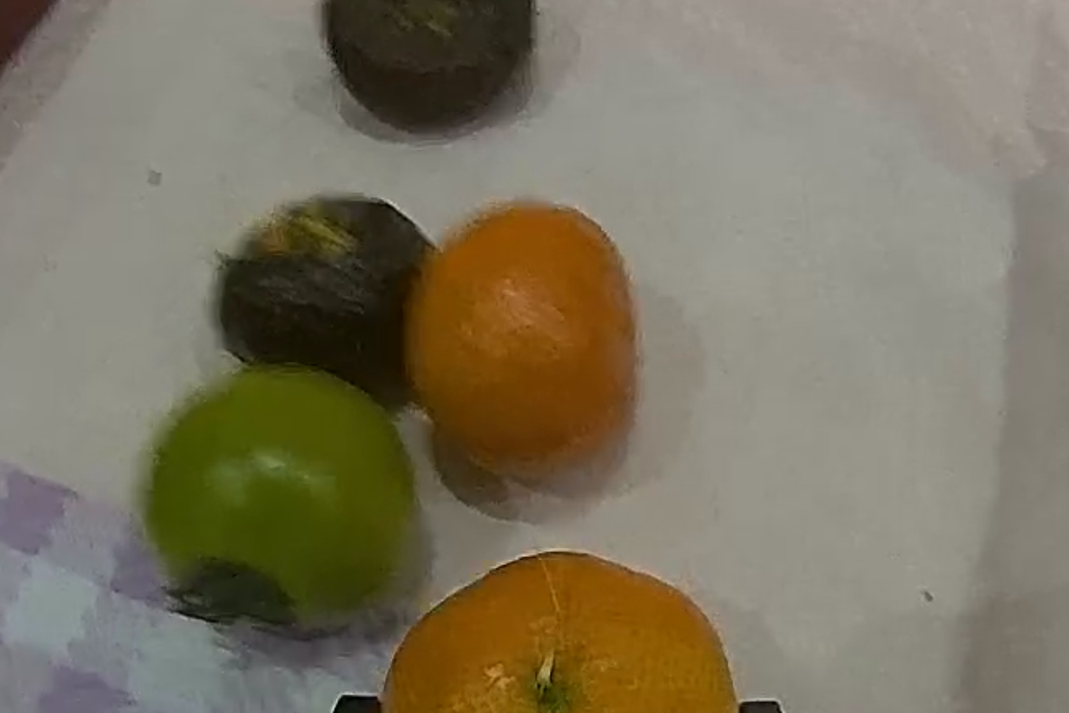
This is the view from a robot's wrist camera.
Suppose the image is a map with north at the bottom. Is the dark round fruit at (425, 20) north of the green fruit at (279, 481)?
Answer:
no
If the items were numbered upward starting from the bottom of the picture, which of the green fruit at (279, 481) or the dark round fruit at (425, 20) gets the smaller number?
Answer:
the green fruit
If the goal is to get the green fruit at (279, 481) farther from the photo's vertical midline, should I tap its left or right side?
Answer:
right
